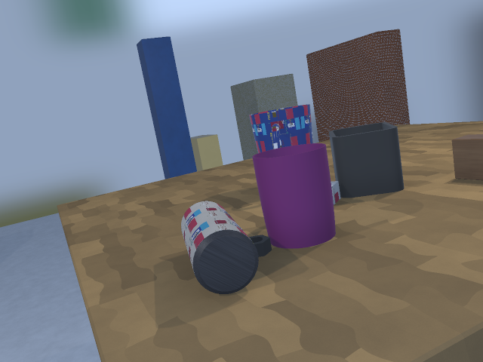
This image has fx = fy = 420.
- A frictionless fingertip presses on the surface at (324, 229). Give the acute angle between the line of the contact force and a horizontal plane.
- 4 deg
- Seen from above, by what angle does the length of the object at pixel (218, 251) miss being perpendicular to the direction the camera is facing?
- 78 deg
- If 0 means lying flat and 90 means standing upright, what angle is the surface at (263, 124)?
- 86 deg
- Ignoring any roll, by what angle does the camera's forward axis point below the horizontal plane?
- 10 deg
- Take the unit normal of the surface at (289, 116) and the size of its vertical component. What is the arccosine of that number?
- 87 deg
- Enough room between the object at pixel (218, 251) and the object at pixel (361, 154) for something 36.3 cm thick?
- no
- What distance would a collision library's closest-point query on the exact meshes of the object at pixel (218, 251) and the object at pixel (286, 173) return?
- 3.2 cm
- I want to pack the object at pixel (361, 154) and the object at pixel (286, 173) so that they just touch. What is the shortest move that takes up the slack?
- 8.9 cm
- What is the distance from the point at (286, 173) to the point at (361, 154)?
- 19.3 cm
